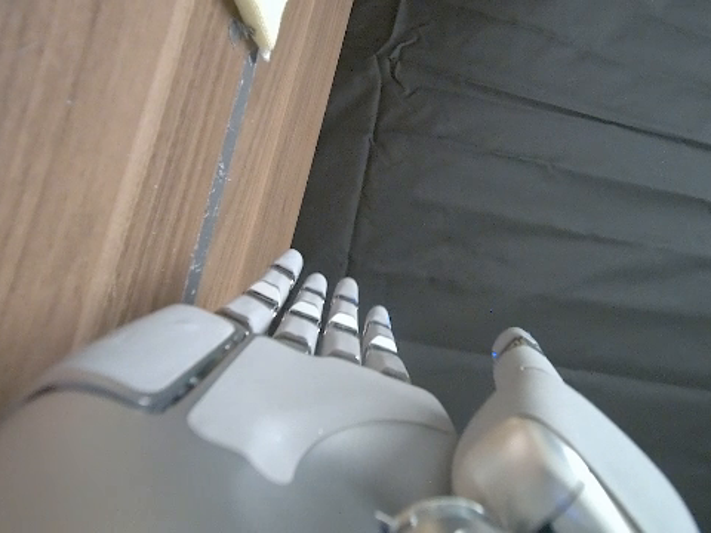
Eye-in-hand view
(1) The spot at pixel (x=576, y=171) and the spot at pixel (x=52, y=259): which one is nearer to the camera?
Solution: The spot at pixel (x=52, y=259).
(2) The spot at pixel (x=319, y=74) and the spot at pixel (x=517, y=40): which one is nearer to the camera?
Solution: The spot at pixel (x=319, y=74).
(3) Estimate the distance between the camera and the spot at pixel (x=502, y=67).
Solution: 20.4 inches.
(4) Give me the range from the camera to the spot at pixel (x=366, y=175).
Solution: 20.1 inches.
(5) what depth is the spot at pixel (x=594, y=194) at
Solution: 20.1 inches.
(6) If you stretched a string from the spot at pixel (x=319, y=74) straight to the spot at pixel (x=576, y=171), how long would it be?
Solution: 16.3 inches.
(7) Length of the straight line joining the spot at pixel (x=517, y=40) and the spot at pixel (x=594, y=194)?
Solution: 10.1 inches.
